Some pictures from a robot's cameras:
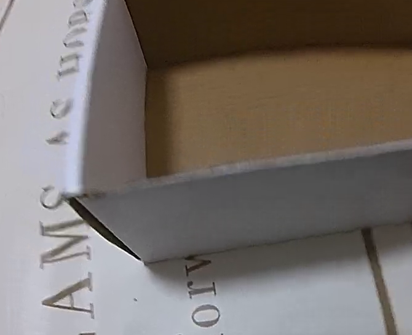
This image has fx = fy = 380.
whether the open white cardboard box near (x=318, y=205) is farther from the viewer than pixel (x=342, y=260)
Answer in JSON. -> {"value": false}
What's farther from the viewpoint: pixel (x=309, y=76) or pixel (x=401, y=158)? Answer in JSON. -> {"value": "pixel (x=309, y=76)"}
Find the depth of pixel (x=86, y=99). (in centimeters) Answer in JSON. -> {"value_cm": 11.4}
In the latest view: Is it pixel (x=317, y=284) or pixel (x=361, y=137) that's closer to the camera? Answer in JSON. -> {"value": "pixel (x=317, y=284)"}
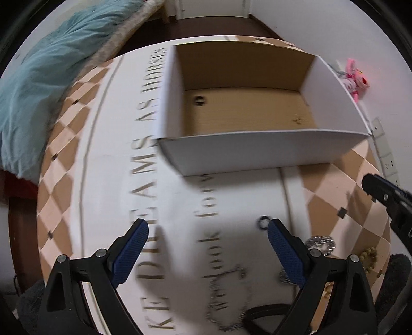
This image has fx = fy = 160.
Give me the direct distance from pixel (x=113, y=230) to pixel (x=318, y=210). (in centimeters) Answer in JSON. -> {"value_cm": 20.9}
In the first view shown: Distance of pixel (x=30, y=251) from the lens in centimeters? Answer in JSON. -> {"value_cm": 16.9}
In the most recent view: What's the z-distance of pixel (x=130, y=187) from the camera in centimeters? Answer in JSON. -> {"value_cm": 14.5}
